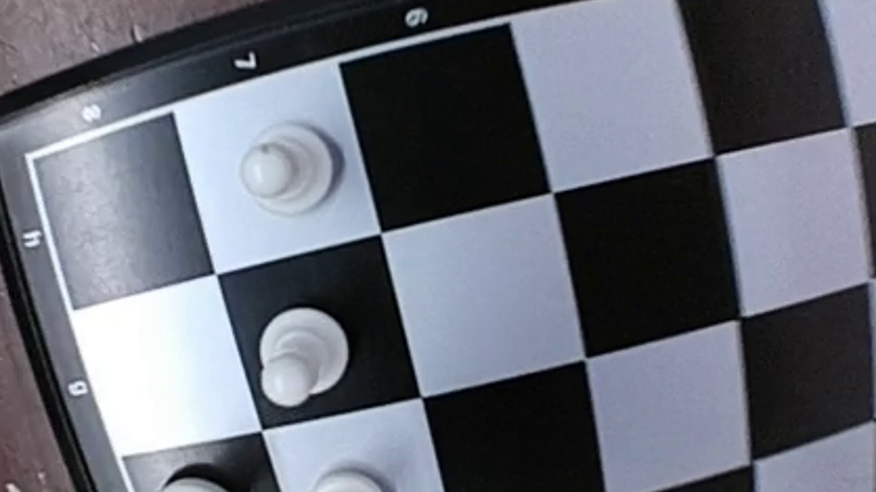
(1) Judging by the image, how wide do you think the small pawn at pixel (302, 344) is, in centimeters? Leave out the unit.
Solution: 1.6
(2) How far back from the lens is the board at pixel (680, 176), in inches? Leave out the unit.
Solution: 4.8
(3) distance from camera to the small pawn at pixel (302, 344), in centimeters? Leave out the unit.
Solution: 12.5
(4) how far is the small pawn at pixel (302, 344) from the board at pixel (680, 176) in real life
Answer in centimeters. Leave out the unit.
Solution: 7.5
